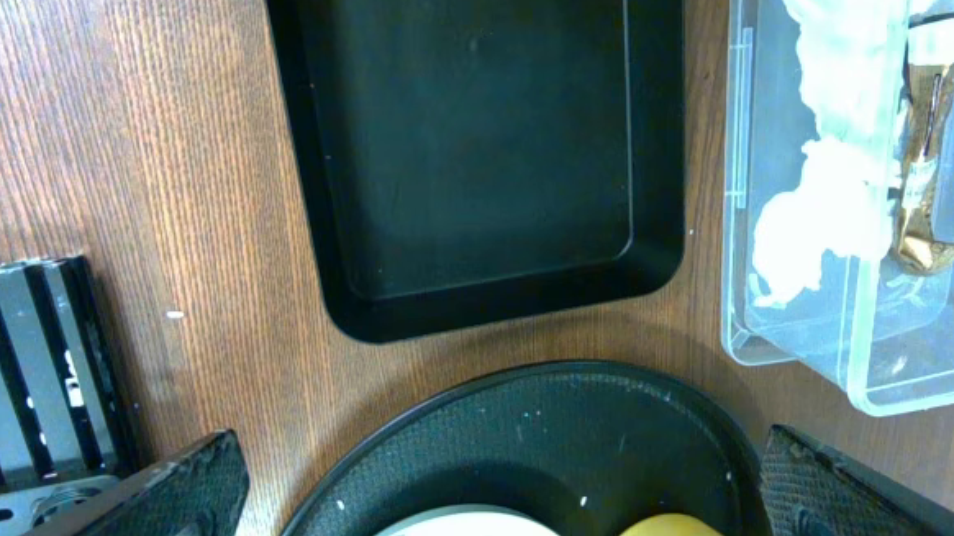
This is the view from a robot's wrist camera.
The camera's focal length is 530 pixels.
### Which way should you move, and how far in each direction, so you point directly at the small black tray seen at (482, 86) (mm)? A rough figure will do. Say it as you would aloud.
fourteen millimetres to the left, thirty-six millimetres up

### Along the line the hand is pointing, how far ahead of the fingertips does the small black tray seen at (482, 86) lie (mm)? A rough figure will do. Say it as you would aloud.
two hundred twenty-two millimetres

